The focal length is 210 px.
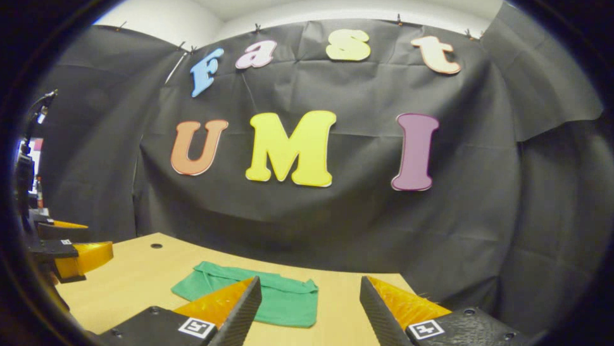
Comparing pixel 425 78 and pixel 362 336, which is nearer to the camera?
pixel 362 336

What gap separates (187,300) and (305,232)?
496 millimetres

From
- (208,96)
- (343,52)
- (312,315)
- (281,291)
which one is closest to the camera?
(312,315)

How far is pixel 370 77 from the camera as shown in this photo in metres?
0.708

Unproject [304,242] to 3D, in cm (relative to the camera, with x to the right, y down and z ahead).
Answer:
(-1.0, 29.7, 72.4)

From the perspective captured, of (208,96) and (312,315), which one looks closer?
(312,315)

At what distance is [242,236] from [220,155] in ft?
1.321

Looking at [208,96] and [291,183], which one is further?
[208,96]

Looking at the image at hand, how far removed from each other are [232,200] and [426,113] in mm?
844

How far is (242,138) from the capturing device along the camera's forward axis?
32.37 inches

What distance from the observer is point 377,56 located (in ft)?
2.321

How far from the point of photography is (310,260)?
0.720 m

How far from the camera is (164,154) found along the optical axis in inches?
33.99

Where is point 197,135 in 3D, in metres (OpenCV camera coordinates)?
(-0.533, -0.220, 0.873)

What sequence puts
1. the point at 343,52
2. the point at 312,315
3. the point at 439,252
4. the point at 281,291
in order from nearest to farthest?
the point at 312,315
the point at 281,291
the point at 439,252
the point at 343,52

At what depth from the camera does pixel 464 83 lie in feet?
1.834

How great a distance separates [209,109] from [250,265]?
33.31 inches

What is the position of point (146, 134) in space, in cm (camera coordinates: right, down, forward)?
(-93.0, -28.4, 87.7)

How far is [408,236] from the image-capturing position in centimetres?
63.1

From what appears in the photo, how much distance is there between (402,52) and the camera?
0.673m

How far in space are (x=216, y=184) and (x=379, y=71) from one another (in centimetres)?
86.6

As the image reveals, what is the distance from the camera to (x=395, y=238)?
2.122 feet

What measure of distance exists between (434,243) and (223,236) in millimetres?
858
